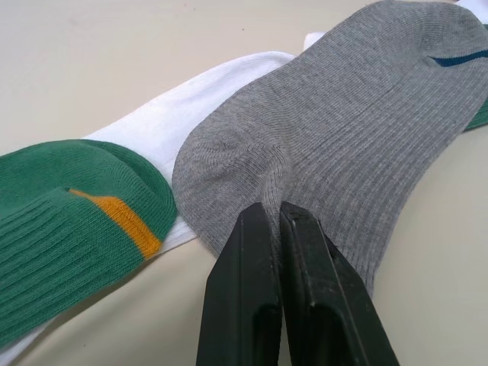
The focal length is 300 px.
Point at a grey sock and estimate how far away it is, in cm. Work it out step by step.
Position in the image: (334, 135)
Edge pixels: (257, 81), (419, 178)
Size in pixels = √((419 − 257)² + (178 − 81)²) = 189 px
True size ≈ 7.6 cm
Depth = focal length × true size ÷ size in pixels = 300 × 7.6 ÷ 189 = 12.1 cm
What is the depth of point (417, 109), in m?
0.133
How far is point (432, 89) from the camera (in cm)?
14.1
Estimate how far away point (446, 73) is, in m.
0.148
